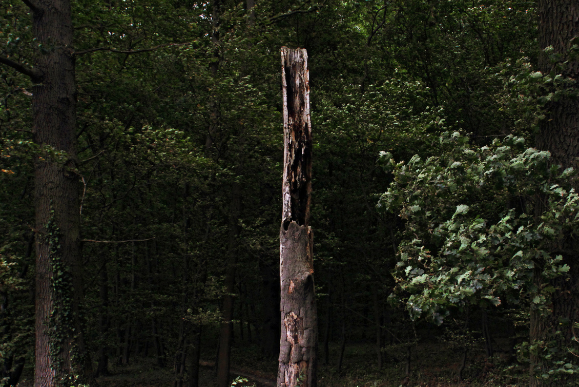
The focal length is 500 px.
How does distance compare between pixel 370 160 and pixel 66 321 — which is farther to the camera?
pixel 370 160

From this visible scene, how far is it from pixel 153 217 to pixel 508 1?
39.7 ft

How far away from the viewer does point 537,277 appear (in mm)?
5348

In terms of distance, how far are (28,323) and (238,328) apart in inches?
1183

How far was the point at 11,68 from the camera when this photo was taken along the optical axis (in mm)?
10887

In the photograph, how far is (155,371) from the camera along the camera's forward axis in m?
22.4

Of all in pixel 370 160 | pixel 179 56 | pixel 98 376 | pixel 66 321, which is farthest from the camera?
pixel 98 376

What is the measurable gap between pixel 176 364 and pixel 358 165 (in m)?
7.60

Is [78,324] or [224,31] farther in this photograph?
[224,31]

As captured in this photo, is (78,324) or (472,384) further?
(472,384)

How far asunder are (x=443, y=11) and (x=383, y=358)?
12.8m

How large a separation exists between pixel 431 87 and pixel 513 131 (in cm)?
1135

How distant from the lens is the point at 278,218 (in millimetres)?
15169

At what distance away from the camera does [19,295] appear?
11848 mm

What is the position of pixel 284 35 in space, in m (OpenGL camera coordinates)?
(-0.13, 5.01, -16.04)

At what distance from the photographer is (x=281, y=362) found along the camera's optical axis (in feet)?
20.4

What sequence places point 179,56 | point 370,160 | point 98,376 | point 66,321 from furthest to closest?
point 98,376 → point 370,160 → point 179,56 → point 66,321

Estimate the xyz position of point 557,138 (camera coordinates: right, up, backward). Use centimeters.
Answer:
(304, 62, -550)

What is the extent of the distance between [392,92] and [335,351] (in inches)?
591

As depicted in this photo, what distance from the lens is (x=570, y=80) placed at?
5.26 meters

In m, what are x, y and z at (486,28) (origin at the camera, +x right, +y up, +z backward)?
(5.95, 4.96, -14.84)

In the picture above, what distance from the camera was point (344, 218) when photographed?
1679 centimetres

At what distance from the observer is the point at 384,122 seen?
13242mm
